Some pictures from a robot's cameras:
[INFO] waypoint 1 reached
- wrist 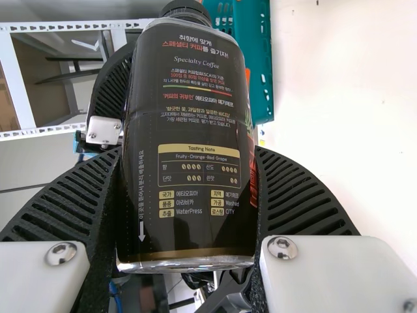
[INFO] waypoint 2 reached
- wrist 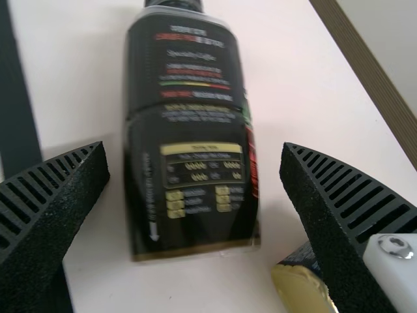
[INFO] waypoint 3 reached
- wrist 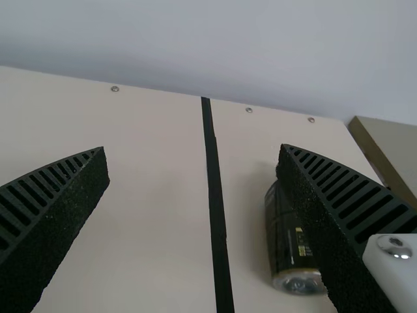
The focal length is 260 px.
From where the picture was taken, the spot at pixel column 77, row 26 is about 444 mm away.
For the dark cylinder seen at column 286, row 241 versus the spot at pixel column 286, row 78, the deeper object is the spot at pixel column 286, row 78.
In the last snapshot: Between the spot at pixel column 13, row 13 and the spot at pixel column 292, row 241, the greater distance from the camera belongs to the spot at pixel column 13, row 13.
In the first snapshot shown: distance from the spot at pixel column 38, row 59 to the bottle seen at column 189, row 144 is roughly 1319 mm
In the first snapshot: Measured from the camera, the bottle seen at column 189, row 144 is 94 mm away.
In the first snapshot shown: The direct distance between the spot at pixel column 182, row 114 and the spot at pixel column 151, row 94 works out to 15 mm.
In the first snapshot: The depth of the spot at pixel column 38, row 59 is 1106 mm.
